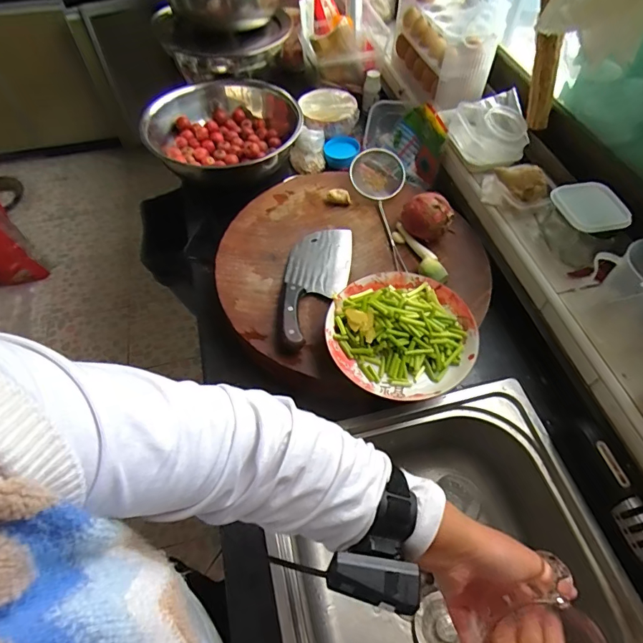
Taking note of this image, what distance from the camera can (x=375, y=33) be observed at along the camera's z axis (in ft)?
3.446

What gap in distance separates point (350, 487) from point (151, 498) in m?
0.152

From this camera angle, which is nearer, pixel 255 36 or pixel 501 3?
pixel 501 3

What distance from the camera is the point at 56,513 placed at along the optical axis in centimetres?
18.8

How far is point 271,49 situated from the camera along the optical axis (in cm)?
88.7

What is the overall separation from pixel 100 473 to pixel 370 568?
216 mm

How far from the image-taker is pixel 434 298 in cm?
60.2

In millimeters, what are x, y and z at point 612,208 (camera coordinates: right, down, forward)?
(387, -151, 571)

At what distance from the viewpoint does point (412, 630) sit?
23.12 inches

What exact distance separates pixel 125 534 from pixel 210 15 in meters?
0.991

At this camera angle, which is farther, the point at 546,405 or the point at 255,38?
the point at 255,38

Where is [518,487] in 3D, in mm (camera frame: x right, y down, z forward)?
(298, 252, 650)

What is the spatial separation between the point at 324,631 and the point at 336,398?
1.032ft

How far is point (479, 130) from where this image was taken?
0.788m

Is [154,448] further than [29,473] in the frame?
Yes

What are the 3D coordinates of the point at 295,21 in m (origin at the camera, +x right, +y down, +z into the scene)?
(-0.063, -0.730, 1.044)

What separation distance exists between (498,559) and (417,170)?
69.0cm

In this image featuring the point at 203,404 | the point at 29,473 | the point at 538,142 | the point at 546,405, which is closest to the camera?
the point at 29,473

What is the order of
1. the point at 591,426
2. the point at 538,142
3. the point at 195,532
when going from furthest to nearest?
the point at 195,532, the point at 538,142, the point at 591,426

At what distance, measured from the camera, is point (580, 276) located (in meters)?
0.594

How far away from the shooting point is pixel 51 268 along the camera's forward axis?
1.699 meters

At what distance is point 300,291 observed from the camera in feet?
2.085
